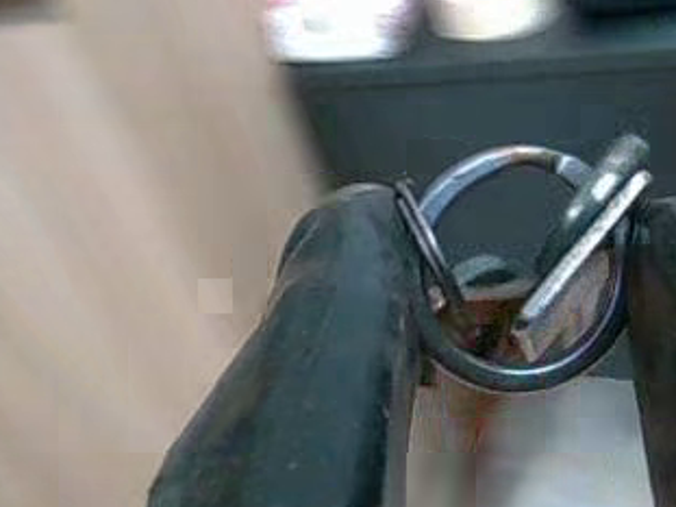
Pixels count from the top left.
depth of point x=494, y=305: 9.3 centimetres
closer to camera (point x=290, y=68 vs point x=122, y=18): point x=122, y=18
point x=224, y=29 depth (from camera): 69.2 centimetres
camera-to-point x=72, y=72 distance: 58.4 centimetres
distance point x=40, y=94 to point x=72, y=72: 3.7 centimetres
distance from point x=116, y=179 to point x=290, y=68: 18.8 centimetres
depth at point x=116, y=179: 63.6 centimetres
